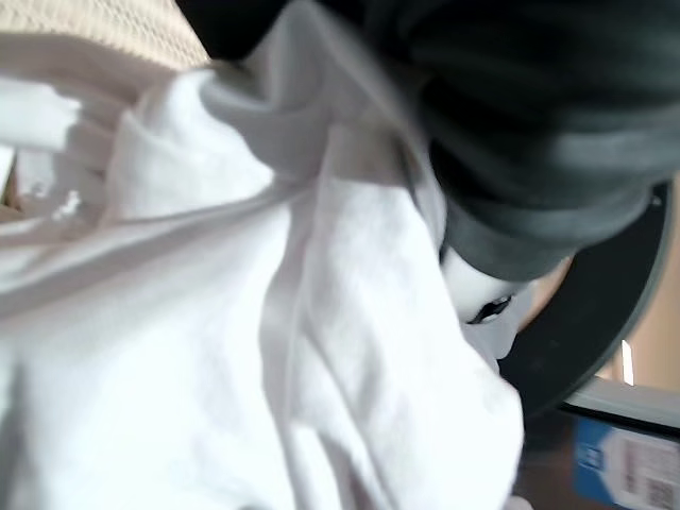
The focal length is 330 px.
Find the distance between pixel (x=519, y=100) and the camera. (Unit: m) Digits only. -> 0.062
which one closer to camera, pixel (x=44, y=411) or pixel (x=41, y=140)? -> pixel (x=44, y=411)
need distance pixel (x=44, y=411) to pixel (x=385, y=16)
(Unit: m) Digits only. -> 0.111
